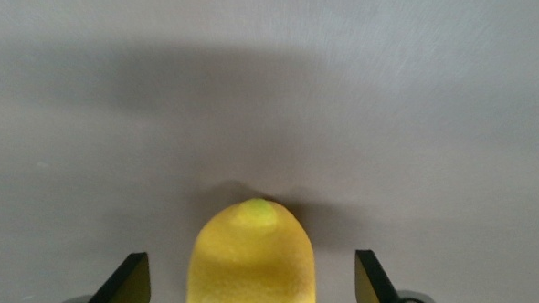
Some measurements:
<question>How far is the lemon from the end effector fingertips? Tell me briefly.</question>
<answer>28 mm from the fingertips.</answer>
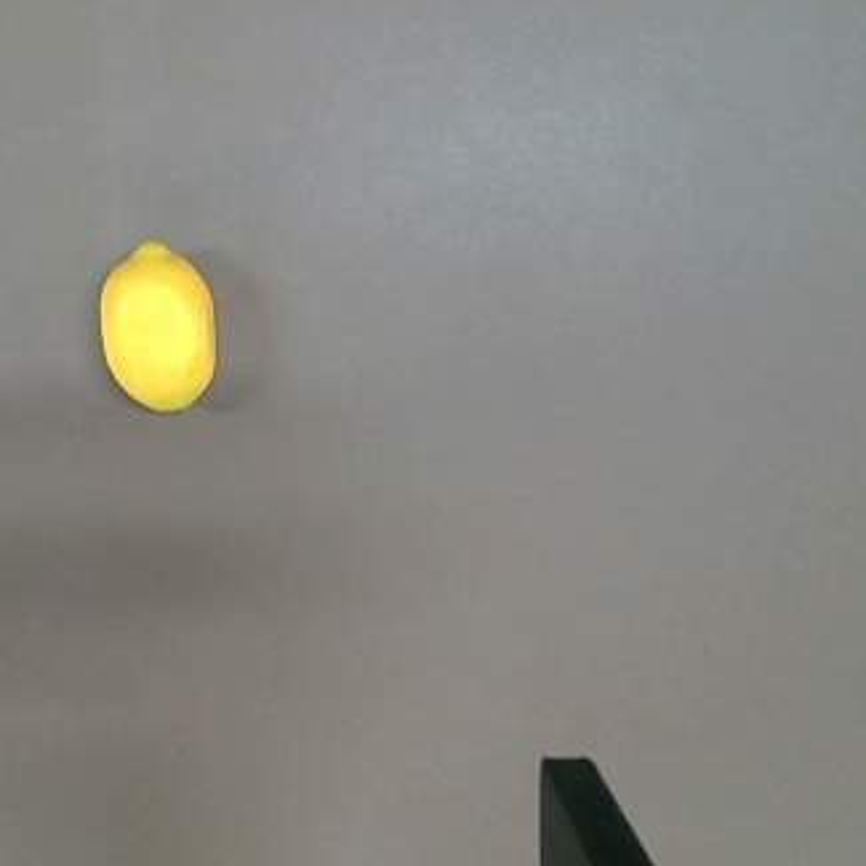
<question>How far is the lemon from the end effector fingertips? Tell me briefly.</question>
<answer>391 mm from the fingertips.</answer>
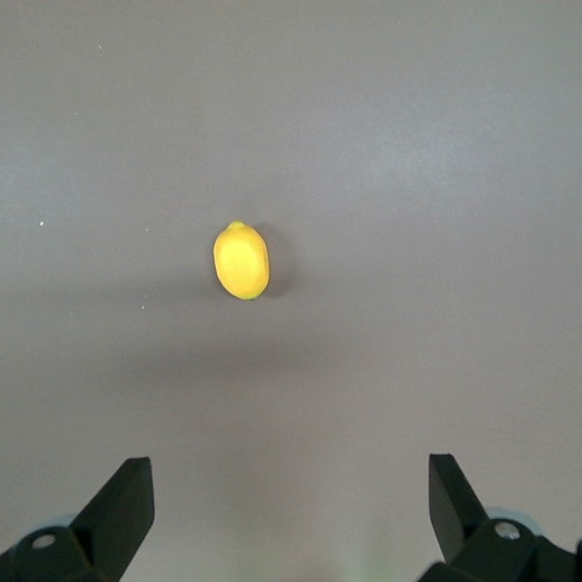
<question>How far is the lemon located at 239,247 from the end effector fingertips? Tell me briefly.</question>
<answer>380 mm from the fingertips.</answer>
